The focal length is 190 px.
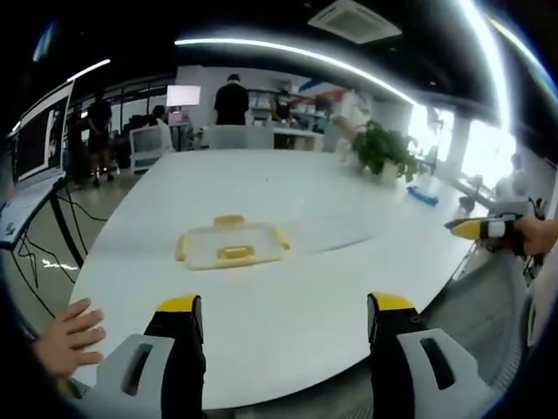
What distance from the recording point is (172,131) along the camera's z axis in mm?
2604

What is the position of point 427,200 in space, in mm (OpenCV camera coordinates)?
(678, -43, 685)

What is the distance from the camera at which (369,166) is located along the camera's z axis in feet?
2.70

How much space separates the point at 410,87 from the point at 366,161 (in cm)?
523.3

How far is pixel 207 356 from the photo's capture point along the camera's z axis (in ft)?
0.48

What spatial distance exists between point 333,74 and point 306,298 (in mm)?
5777

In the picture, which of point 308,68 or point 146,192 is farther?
point 308,68

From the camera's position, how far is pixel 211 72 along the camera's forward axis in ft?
11.74

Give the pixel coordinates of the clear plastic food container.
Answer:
(231, 244)

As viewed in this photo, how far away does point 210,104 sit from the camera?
3.90 metres

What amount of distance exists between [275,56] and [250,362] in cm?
533.6

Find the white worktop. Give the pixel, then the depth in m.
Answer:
(287,262), 0.311 m

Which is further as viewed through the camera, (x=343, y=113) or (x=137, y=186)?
(x=343, y=113)

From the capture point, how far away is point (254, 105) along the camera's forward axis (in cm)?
434.5

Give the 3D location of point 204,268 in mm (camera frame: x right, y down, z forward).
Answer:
(-130, 95, 268)

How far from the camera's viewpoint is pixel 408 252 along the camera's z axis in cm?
35.5

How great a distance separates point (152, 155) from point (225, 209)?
6.341 ft

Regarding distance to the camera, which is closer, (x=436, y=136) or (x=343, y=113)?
(x=343, y=113)

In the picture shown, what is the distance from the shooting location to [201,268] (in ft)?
0.88
